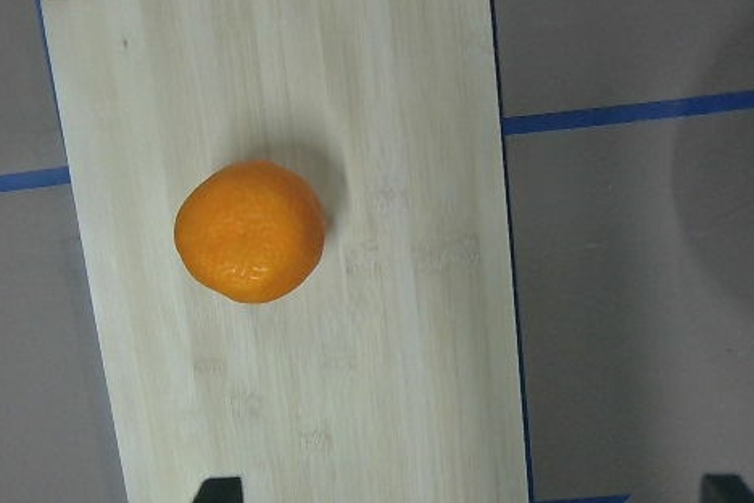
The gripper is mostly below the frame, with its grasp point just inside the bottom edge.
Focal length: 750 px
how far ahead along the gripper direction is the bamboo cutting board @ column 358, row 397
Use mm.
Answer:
Approximately 277 mm.
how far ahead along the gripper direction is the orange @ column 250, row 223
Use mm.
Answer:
Approximately 201 mm.
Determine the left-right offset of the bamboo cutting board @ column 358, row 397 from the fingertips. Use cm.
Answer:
4.4 cm left.
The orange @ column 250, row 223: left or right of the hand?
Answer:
Left.
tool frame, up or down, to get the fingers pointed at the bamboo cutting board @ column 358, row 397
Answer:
Down.
